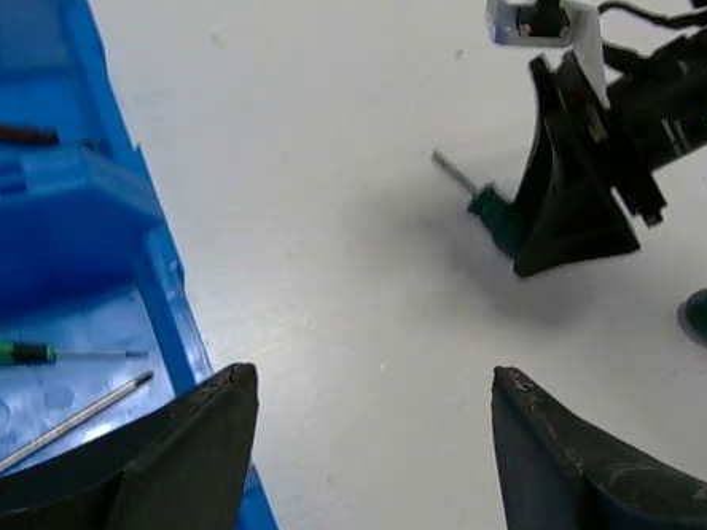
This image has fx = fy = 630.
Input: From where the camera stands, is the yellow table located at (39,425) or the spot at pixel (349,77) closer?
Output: yellow table not found
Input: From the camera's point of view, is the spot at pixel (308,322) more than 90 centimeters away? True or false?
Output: false
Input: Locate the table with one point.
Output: (374,352)
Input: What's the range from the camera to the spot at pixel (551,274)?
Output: approx. 48.8 centimeters
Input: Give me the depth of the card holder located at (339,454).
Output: card holder not visible
